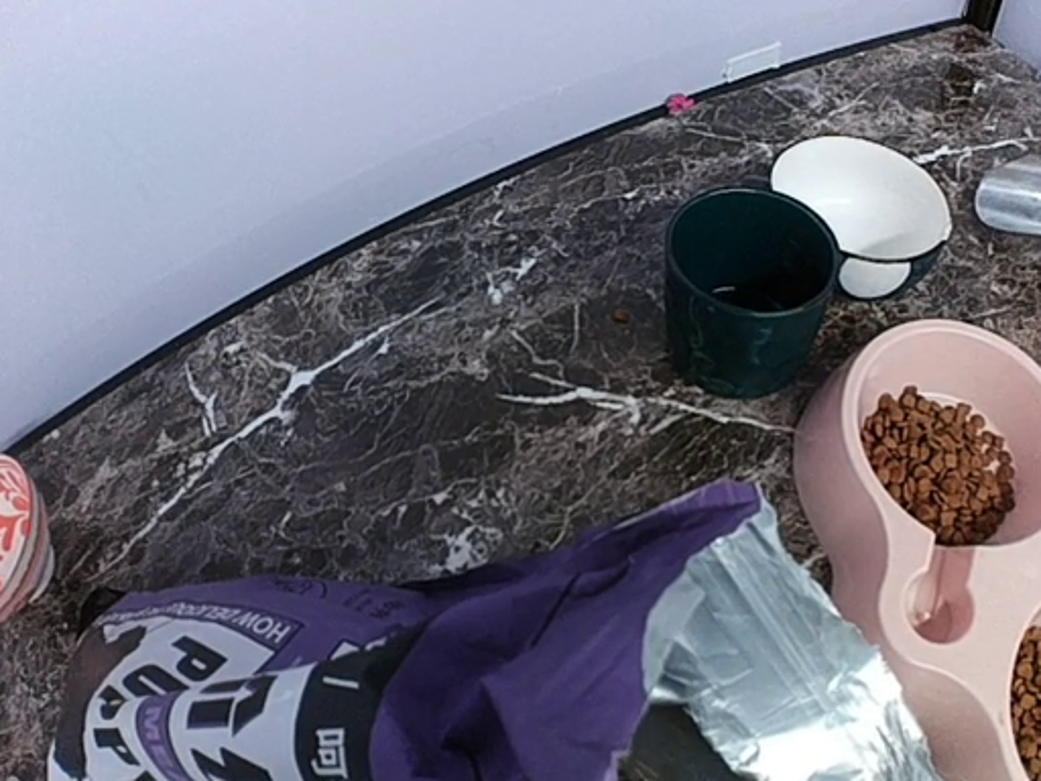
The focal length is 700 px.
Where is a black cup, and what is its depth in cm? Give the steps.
Pixel: (755, 259)
Edges: (749, 398), (757, 190)
Size in pixels = √((757 - 749)² + (398 - 190)²) = 208 px
Real size ≈ 11.3 cm
Distance from the camera = focal length × real size / size in pixels = 700 × 11.3 / 208 = 38.0 cm
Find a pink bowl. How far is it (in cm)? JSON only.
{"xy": [946, 611], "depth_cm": 27.6}
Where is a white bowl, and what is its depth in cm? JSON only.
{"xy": [887, 214], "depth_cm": 39.4}
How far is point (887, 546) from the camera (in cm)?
28.6
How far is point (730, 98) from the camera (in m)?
0.52
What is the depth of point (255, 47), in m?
0.34
